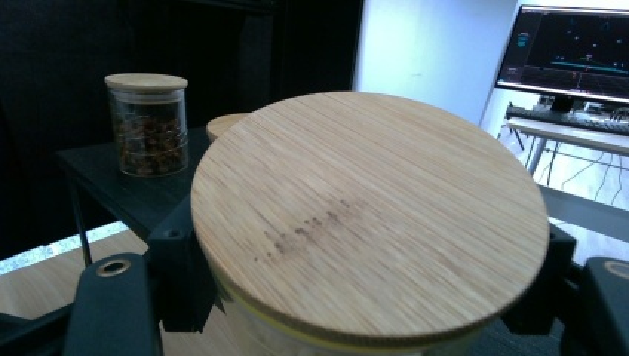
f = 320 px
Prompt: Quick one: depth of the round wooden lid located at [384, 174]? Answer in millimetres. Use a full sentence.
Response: In this image, the depth of the round wooden lid located at [384, 174] is roughly 78 mm.

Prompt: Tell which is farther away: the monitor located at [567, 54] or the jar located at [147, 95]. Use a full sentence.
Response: Of the pair the monitor located at [567, 54] and the jar located at [147, 95], the one farther out is the monitor.

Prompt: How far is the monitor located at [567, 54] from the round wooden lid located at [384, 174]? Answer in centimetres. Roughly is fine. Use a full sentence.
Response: The direct distance between the monitor located at [567, 54] and the round wooden lid located at [384, 174] works out to 176 cm.

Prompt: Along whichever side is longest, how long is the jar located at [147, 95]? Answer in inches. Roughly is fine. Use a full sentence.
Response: The span of the jar located at [147, 95] along its longest direction is 4 in.

